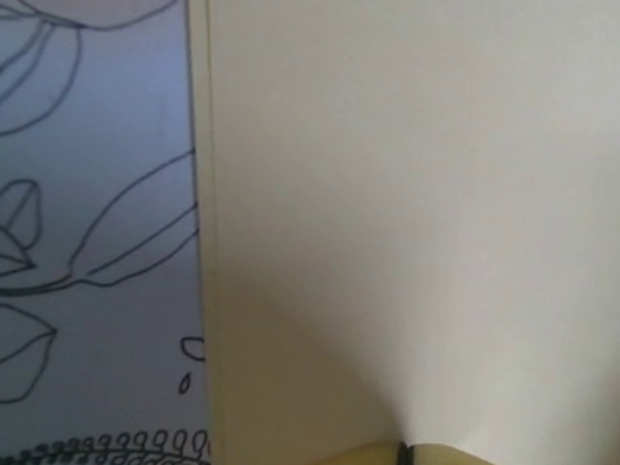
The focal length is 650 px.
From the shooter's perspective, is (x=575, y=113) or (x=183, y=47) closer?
(x=183, y=47)

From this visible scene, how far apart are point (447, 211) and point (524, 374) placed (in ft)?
0.122

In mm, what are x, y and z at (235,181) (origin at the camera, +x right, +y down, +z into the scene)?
(-8, -5, 69)

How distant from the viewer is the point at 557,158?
99 mm

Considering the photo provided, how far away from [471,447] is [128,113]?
0.074 m

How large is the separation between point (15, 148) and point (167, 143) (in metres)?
0.013

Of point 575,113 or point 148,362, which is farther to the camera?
point 575,113

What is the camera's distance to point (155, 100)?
6.3 centimetres

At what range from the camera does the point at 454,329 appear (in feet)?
0.307

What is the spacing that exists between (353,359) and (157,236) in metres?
0.032

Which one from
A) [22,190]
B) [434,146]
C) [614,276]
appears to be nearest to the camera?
[22,190]

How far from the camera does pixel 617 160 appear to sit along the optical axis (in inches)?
4.28

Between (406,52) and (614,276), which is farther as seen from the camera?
(614,276)

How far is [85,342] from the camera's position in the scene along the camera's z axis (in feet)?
0.211

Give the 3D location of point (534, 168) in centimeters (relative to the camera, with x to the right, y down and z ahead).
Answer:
(3.4, -1.0, 9.6)

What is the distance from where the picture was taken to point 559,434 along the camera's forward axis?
117 mm

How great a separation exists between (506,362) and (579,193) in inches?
1.21

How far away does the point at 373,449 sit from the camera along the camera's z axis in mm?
86

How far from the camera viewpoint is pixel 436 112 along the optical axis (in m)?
0.083

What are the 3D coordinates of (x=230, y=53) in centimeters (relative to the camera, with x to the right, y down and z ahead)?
(-0.8, -1.8, 6.6)

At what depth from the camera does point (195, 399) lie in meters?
0.072

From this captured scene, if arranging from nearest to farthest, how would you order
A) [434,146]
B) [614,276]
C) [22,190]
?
[22,190], [434,146], [614,276]

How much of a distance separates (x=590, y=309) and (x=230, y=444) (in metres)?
0.072
